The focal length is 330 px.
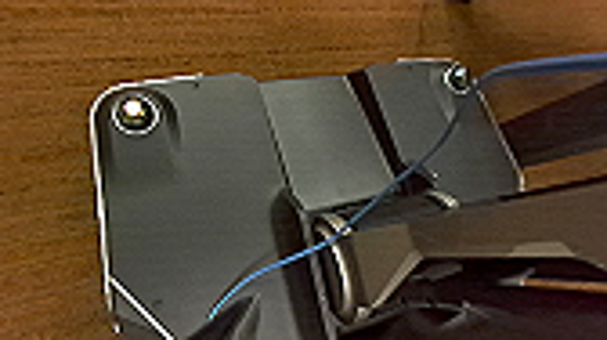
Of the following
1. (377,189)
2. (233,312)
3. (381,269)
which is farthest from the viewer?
(377,189)

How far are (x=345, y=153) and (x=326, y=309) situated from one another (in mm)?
248

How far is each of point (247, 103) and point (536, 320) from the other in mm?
403

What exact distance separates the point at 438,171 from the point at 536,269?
11.91 inches

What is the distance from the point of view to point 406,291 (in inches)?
12.32

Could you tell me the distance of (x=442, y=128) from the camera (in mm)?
575

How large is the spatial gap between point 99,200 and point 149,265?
0.099m

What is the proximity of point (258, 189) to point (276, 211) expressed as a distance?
38mm

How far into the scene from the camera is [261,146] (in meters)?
0.458

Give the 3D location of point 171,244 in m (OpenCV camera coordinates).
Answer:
(-0.158, 0.089, 0.392)

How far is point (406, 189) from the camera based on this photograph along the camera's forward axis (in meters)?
0.520

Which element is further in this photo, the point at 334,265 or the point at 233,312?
the point at 334,265

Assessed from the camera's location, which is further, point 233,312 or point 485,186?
point 485,186

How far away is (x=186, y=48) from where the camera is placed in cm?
69.5

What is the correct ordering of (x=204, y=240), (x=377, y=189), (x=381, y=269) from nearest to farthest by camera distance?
(x=381, y=269), (x=204, y=240), (x=377, y=189)

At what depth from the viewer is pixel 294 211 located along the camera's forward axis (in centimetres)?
43.5

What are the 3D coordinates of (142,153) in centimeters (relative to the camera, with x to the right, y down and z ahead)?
(-20.3, -2.1, 41.4)

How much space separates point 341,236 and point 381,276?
57 millimetres

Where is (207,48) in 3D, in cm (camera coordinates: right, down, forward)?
(-19.5, -24.7, 66.8)

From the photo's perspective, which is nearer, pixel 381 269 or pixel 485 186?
pixel 381 269

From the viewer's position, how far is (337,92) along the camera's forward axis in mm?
578

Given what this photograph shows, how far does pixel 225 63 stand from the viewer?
639mm

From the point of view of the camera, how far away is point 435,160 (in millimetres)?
544
